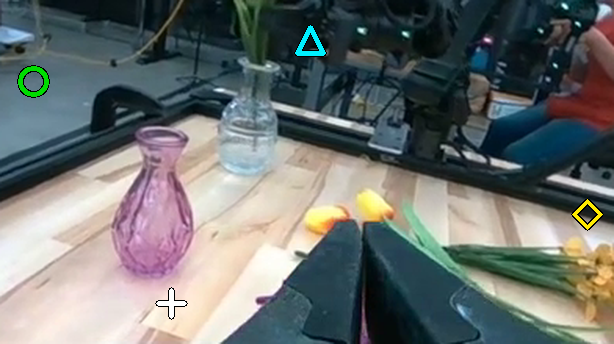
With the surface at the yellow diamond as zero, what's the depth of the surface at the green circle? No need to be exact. about 109 in
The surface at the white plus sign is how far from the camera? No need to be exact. about 15 in
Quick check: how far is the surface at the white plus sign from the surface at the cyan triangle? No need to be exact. about 12 in
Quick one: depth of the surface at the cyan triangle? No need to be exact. about 21 in
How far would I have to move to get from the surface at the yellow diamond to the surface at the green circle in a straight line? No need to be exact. about 144 in
